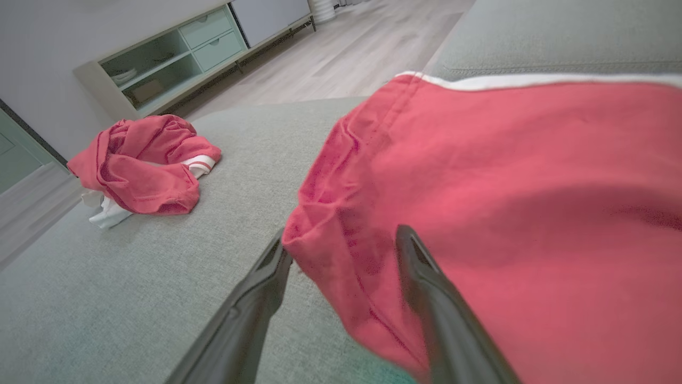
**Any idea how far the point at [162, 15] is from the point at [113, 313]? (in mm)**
2372 millimetres.

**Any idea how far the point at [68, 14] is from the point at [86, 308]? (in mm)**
2138 millimetres.

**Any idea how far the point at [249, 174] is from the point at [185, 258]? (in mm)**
96 millimetres.

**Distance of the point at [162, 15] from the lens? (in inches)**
68.6 inches.

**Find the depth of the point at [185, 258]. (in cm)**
19.8 centimetres.

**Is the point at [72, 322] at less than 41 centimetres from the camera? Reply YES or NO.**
YES.

